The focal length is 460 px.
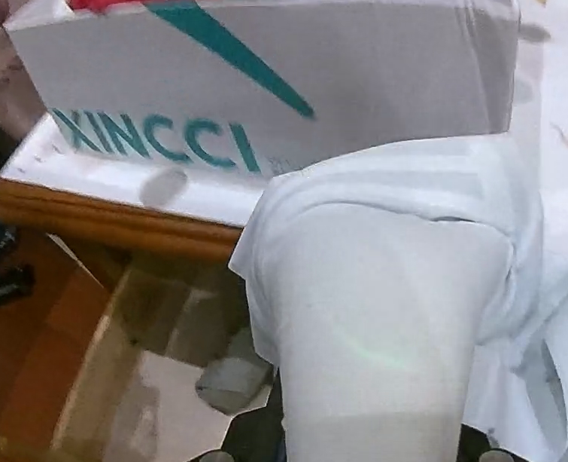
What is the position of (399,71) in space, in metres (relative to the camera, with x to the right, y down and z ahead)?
(0.044, -0.063, 0.171)

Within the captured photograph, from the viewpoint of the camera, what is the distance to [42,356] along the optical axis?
37.37 inches

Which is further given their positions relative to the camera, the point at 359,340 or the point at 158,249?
the point at 158,249

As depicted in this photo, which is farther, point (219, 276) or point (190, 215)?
point (219, 276)

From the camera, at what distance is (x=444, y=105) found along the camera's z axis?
176 mm

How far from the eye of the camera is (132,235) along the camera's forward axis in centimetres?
28.2

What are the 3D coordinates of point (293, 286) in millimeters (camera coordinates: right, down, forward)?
(2, 13, 106)

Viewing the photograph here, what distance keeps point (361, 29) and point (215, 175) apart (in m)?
0.14

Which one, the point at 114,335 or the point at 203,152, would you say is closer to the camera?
the point at 203,152

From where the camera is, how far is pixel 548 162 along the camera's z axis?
0.771ft

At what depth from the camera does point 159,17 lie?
0.624 feet

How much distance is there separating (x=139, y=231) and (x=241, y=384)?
17.9cm

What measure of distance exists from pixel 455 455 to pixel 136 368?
43.6cm

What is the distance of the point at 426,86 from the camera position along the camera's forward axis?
0.566ft

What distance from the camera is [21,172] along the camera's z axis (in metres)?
0.33

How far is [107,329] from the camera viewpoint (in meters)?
0.42

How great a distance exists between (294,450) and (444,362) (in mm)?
36
